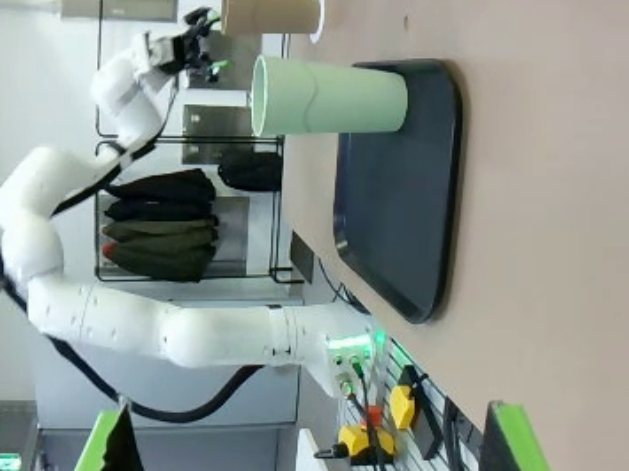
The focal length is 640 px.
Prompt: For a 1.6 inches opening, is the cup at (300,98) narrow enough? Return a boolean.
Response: false

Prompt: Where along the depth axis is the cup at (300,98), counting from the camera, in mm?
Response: about 635 millimetres

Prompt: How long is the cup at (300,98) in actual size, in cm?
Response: about 17.1 centimetres

